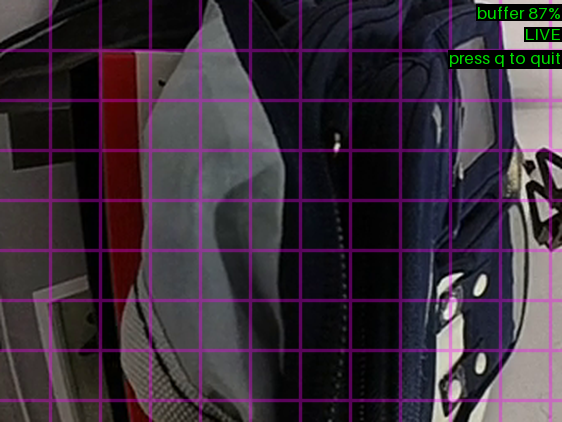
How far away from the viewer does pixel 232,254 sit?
95 mm
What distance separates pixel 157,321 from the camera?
97 mm
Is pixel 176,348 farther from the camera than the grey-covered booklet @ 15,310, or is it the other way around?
The grey-covered booklet @ 15,310
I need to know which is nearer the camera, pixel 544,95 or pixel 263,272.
Pixel 263,272
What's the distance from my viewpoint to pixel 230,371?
87 mm
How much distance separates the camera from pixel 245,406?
84 mm
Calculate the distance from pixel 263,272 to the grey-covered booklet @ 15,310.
105 mm
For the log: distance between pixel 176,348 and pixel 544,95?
782 mm
